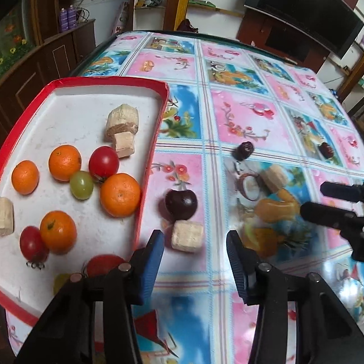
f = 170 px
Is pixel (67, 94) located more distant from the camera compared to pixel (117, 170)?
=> yep
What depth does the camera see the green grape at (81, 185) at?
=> around 13.3 cm
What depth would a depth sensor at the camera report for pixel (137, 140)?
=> around 18.4 cm
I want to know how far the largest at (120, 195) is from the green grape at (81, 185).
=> around 4.2 cm
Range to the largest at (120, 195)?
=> around 12.6 cm
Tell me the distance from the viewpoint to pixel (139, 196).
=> around 13.5 cm
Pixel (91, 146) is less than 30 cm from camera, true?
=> yep
